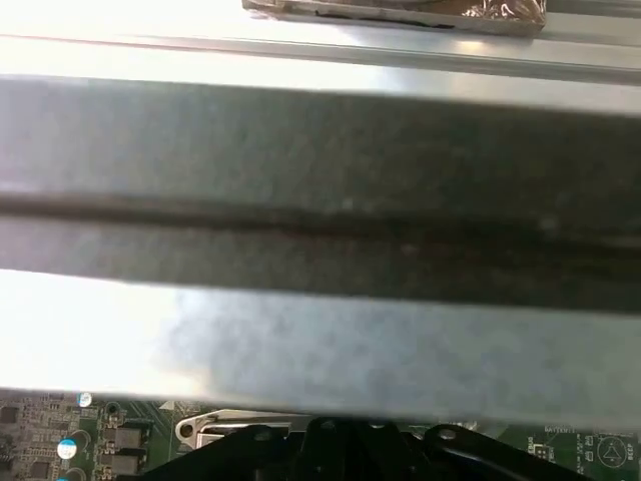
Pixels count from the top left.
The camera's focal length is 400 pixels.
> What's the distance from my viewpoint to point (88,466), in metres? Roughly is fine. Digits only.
0.16
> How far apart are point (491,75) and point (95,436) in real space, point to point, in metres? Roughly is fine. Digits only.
0.26
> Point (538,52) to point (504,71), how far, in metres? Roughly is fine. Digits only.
0.02
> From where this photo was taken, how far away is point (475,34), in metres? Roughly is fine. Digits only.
0.21
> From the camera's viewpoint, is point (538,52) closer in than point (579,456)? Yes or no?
No
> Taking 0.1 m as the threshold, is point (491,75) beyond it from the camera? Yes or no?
Yes
